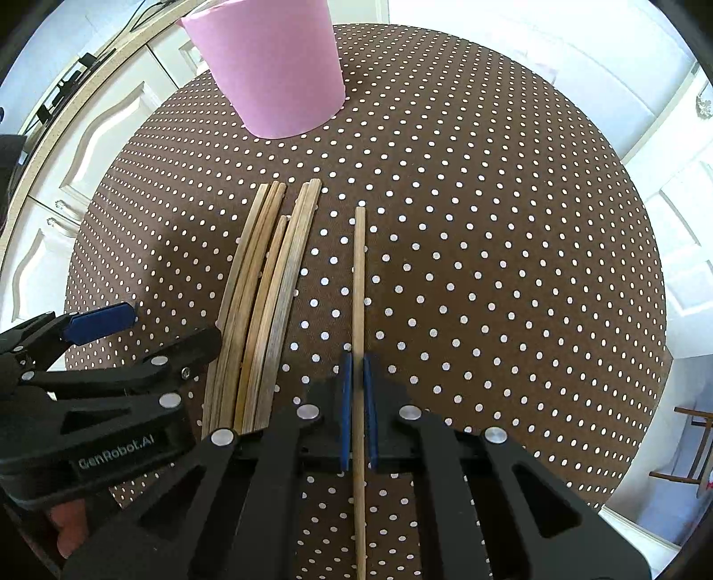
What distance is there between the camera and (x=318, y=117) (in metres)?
0.142

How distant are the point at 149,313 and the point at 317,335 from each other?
108mm

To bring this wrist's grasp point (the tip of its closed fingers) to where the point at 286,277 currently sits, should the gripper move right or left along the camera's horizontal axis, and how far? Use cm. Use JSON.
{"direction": "left", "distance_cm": 3.3}

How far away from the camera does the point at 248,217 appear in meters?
0.135

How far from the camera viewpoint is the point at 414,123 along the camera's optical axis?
14.0 centimetres

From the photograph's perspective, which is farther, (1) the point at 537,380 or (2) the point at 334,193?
(2) the point at 334,193

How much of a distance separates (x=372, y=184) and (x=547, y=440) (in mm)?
156

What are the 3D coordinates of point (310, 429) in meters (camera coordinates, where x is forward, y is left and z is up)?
(0.068, 0.012, -0.038)

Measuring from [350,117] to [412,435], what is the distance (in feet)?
0.550

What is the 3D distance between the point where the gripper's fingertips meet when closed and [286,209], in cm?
8.7

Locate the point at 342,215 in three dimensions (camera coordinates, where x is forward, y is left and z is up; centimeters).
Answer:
(13.0, 0.7, 3.7)

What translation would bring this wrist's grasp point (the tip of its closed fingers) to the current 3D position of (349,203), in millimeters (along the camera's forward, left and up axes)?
(1, 4, 80)

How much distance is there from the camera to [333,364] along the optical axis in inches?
4.53

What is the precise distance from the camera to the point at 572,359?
0.100 m

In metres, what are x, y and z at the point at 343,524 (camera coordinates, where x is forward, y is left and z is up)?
(0.095, 0.006, -0.110)

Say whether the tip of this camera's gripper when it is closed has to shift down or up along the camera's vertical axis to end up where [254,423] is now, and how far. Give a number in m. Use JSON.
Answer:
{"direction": "down", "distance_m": 0.026}

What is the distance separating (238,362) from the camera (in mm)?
119

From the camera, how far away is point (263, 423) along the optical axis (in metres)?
0.111

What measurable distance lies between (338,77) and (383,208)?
9.4cm

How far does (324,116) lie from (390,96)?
0.154 ft

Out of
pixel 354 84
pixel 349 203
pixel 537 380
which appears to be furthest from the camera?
pixel 354 84

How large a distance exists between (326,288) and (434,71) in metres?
0.183

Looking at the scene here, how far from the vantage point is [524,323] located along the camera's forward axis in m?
0.108

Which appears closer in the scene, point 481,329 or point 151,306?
point 481,329

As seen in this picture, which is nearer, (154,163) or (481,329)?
(481,329)

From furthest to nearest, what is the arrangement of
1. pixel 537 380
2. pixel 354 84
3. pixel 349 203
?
pixel 354 84 → pixel 349 203 → pixel 537 380

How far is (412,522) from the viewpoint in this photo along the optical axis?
9.2 cm
